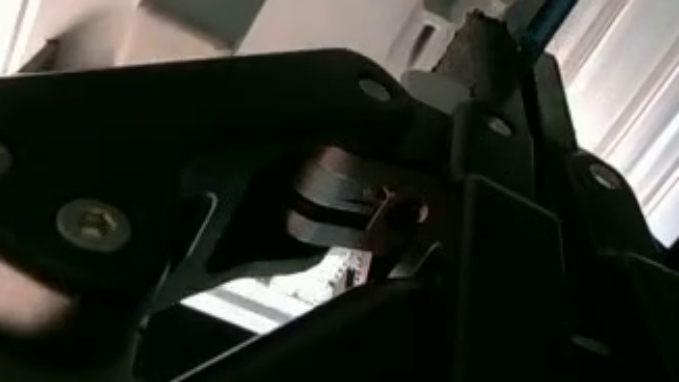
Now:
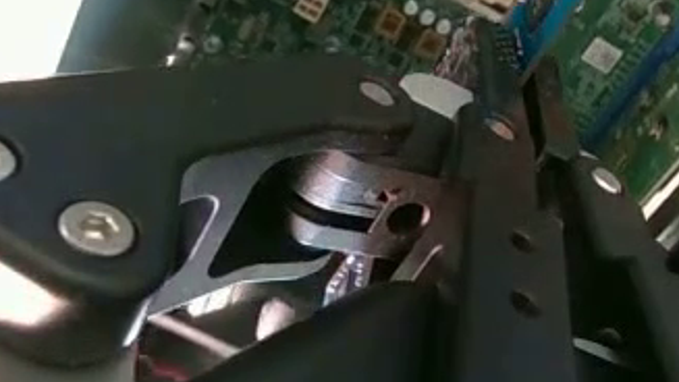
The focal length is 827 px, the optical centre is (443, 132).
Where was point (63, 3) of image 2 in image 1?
out of view
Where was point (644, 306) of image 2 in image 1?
on the gripper
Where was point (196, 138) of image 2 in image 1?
on the gripper
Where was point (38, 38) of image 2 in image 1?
out of view
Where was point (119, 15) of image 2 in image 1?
out of view
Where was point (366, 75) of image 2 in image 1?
on the gripper
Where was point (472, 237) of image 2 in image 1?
on the gripper
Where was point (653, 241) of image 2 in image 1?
on the gripper
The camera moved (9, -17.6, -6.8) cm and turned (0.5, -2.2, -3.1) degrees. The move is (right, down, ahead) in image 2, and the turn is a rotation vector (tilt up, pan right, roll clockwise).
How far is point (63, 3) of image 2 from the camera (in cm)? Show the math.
In image 1: out of view, so can't triangulate
Depth ~ 18.2 cm
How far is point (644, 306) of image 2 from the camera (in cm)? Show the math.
In image 1: it moves with the camera, so can't triangulate
Depth ~ 9.5 cm
